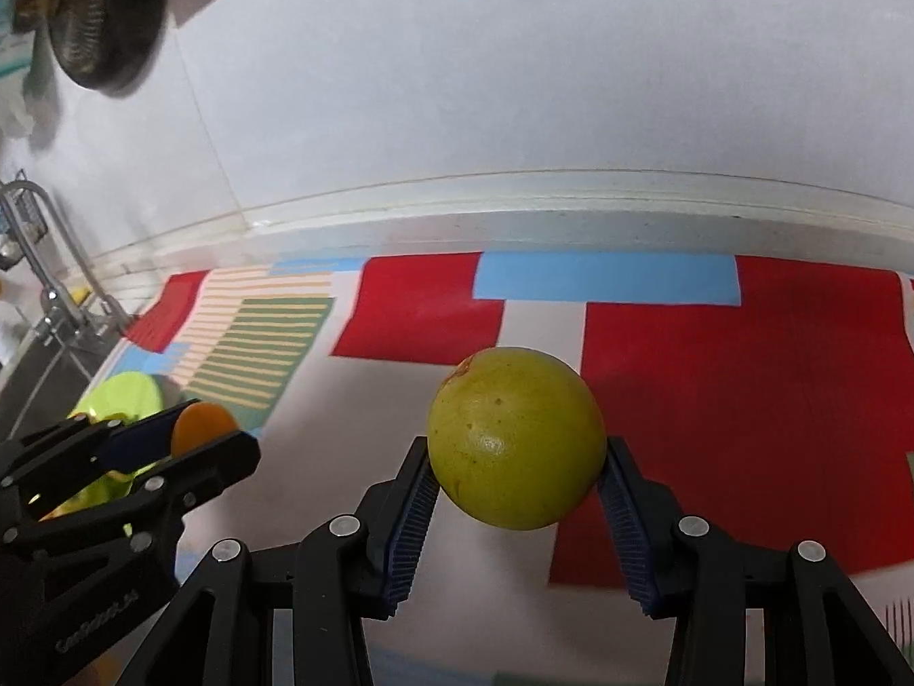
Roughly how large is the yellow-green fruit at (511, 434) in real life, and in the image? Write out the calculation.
Actual span ≈ 4.3 cm
Edge pixels: (446, 380), (584, 495)
Apparent span = √((584 − 446)² + (495 − 380)²) = 180 px
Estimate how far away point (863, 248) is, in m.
0.203
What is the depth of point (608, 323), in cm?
22.2
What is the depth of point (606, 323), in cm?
22.3
